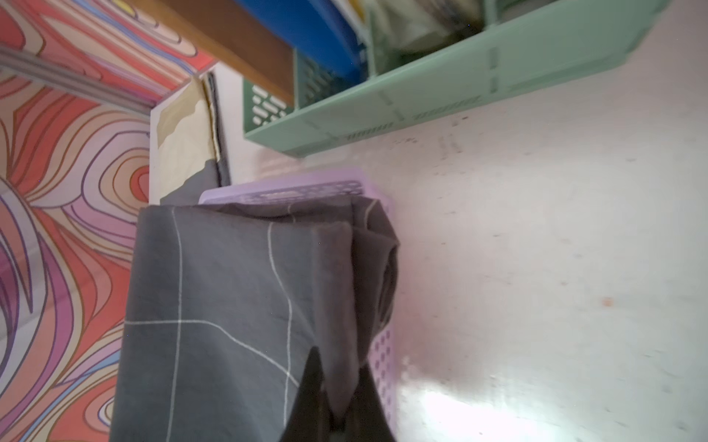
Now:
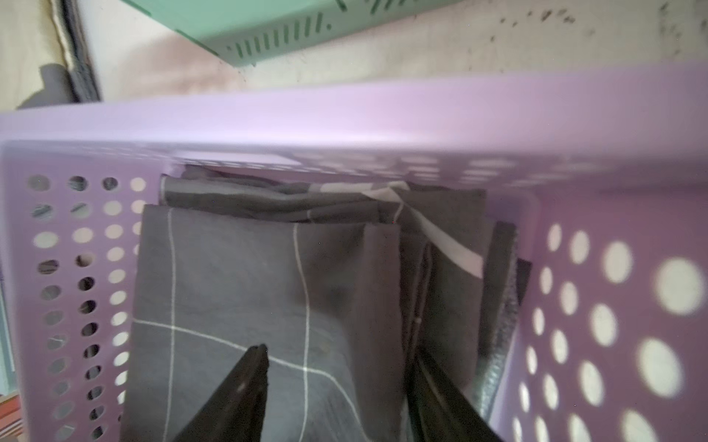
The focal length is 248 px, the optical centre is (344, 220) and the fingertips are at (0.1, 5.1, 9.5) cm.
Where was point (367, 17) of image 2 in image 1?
[346, 140]
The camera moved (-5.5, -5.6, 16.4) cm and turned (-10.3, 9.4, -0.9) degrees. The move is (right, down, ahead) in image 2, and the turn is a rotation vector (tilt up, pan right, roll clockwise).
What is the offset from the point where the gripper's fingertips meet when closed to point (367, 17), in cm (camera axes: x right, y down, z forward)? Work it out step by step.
In image 1: (346, 140)
Lens distortion: small
Without the rotation = (346, 140) rotated by (10.3, -9.4, 0.9) degrees = (305, 85)
Parallax in y = 85 - 17 = 68 px
Pixels from centre = 85 - 220 = -135 px
Depth = (focal length × move down - pixels from centre × move ahead) / parallax = (248 × (-5.6) - (-135) × 16.4) / 68 = (-1388.8 - (-2214)) / 68 = 825.2 / 68 = 12.1 cm
Right of the camera ≈ 1.1 cm
Down from the camera ≈ -9.3 cm
Offset = (right, down, depth) - fingertips = (1.1, -9.3, 12.1) - (0.1, 5.1, 9.5) = (1.0, -14.4, 2.6) cm
Would closing now pinch that exact spot? no
